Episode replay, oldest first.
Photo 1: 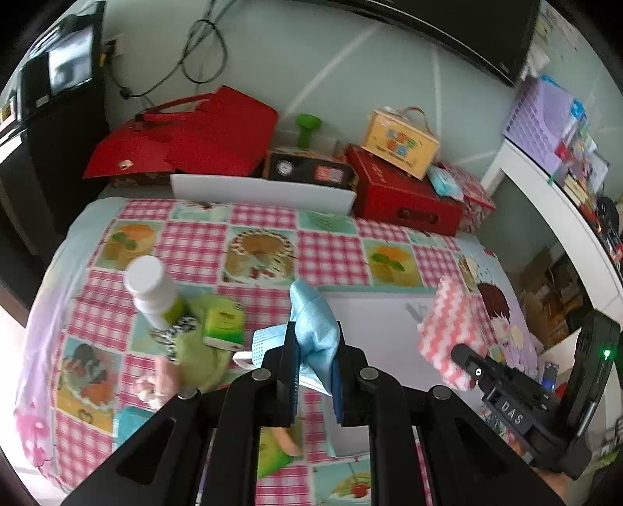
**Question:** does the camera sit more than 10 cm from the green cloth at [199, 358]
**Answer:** Yes.

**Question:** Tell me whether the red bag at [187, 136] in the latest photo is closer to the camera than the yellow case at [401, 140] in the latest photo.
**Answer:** Yes.

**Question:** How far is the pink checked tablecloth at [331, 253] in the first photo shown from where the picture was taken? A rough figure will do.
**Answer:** Roughly 42 cm.

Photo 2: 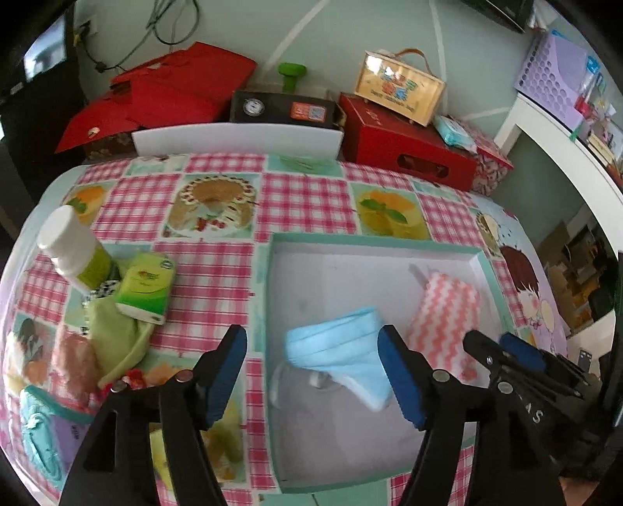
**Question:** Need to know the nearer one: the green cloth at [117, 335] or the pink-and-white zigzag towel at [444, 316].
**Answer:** The green cloth.

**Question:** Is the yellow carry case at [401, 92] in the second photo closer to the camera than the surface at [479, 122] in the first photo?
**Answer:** Yes.

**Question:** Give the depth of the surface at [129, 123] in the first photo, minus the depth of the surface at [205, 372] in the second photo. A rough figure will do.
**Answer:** 40 cm.

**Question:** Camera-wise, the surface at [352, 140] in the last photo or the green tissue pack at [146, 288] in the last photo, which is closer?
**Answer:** The green tissue pack at [146, 288] in the last photo.

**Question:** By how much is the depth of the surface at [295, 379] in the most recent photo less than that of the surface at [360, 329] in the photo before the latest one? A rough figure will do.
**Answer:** 15 cm.

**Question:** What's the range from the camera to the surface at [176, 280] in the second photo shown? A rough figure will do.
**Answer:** Roughly 22 cm.

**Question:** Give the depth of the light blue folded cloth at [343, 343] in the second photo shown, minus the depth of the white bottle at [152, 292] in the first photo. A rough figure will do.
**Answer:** -4 cm.

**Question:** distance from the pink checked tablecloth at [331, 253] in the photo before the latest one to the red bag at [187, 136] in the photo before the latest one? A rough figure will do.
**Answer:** Roughly 37 cm.

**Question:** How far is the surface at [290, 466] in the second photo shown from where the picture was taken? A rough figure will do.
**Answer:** Roughly 14 cm.

